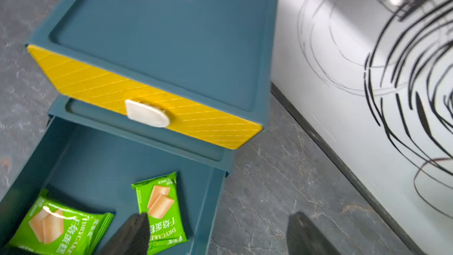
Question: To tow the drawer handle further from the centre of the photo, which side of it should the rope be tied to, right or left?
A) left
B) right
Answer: A

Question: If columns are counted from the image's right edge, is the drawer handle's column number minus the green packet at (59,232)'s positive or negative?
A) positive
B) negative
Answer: B

